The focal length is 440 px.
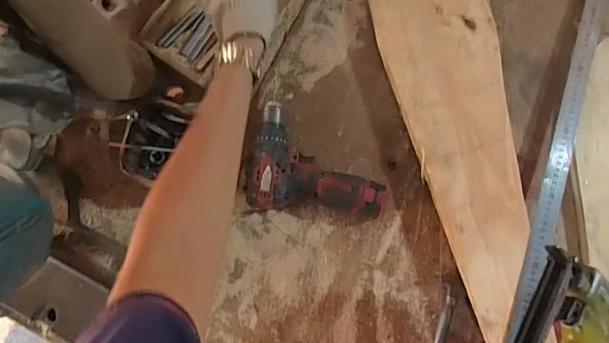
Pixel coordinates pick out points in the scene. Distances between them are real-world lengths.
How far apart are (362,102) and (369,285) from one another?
0.867 feet

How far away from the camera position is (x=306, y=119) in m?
0.65

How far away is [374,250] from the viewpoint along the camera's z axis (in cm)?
62.4

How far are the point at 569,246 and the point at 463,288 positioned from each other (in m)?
0.17

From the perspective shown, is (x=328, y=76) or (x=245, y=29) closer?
(x=245, y=29)

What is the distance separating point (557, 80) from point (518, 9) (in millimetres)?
124

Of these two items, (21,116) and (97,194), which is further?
(97,194)

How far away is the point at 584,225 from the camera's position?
1.984ft

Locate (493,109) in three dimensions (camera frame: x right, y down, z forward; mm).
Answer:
(264, -86, 617)

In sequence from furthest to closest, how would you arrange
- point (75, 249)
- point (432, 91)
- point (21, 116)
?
point (432, 91) > point (75, 249) > point (21, 116)

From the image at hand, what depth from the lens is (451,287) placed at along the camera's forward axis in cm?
60.1

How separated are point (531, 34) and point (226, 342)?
63.2cm

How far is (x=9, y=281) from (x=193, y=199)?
15.4 centimetres

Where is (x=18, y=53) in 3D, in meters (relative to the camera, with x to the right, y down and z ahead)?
(-0.291, -0.119, 0.448)

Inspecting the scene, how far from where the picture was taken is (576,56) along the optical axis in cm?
63.2

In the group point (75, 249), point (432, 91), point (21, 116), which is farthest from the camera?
point (432, 91)

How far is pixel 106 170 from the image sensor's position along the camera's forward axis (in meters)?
0.64

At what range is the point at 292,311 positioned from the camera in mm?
615

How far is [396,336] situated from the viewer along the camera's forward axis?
0.60m

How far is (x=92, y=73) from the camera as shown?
485 millimetres

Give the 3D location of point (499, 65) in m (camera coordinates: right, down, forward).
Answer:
(0.279, -0.151, 0.630)

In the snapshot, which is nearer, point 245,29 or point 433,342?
point 245,29

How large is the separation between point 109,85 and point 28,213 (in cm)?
23.5
